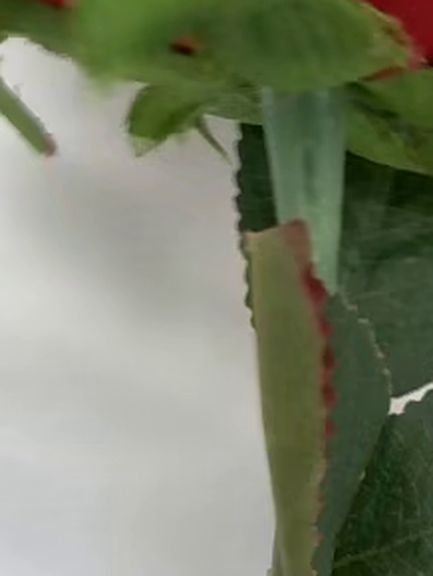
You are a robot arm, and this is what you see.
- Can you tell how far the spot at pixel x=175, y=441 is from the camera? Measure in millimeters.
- I'd say 159 mm.
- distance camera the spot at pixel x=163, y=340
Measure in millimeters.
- I'd estimate 155 mm.
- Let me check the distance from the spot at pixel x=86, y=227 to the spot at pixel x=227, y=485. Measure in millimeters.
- Straight line: 60 mm.
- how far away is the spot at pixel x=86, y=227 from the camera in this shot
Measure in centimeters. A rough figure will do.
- Depth: 15 cm.
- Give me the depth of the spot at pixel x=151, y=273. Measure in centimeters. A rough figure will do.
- Roughly 15 cm.
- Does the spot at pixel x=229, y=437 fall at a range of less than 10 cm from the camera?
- no
